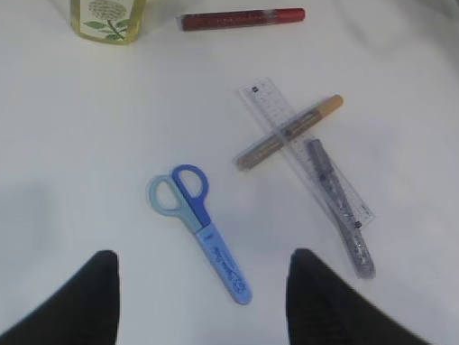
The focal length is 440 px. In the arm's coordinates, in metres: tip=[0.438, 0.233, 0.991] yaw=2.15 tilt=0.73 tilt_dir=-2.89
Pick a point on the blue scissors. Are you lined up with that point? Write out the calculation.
Blue scissors: at (190, 209)
Where the gripper would land if it went straight down: (115, 297)
Error right in the picture: about 0.054 m
Error up in the picture: about 0.068 m
Picture right, in the arm's axes = (cos(yaw), sin(yaw)) = (cos(2.15), sin(2.15)) = (-0.547, 0.837)
Picture up, in the arm's axes = (-sin(yaw), cos(yaw)) = (-0.837, -0.547)
Move = error right * picture right + error up * picture up = 0.054 * (-0.547, 0.837) + 0.068 * (-0.837, -0.547) = (-0.086, 0.008) m
Goal = tip + move = (0.438, 0.233) + (-0.086, 0.008) = (0.352, 0.241) m
Distance to move = sqrt((-0.086)^2 + 0.008^2) = 0.086 m
Lined up (within 0.02 m)? 0.086 >= 0.02, so no
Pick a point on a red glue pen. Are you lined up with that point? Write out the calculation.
Red glue pen: at (241, 19)
Where the gripper would land if it went straight down: (115, 297)
Error right in the picture: about 0.103 m
Error up in the picture: about 0.259 m
Picture right, in the arm's axes = (cos(yaw), sin(yaw)) = (cos(2.15), sin(2.15)) = (-0.547, 0.837)
Picture up, in the arm's axes = (-sin(yaw), cos(yaw)) = (-0.837, -0.547)
Move = error right * picture right + error up * picture up = 0.103 * (-0.547, 0.837) + 0.259 * (-0.837, -0.547) = (-0.273, -0.055) m
Goal = tip + move = (0.438, 0.233) + (-0.273, -0.055) = (0.165, 0.178) m
Distance to move = sqrt((-0.273)^2 + (-0.055)^2) = 0.278 m
Lined up (within 0.02 m)? 0.278 >= 0.02, so no
